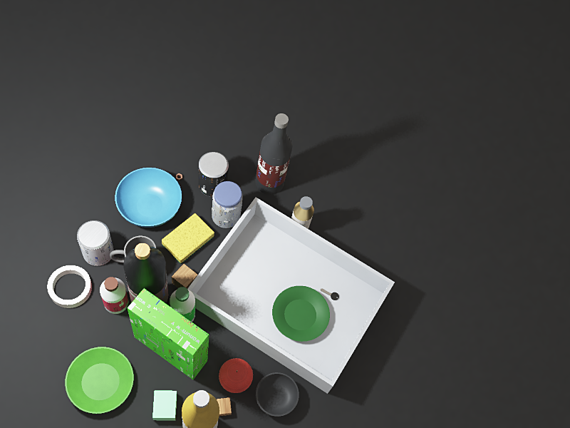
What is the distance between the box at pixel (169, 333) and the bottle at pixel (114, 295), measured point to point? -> 21 cm
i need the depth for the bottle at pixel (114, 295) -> 167 cm
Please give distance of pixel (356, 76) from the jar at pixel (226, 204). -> 63 cm
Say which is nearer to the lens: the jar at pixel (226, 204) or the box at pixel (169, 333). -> the box
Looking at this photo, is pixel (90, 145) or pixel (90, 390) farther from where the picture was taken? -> pixel (90, 145)
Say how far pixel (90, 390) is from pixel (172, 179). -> 55 cm
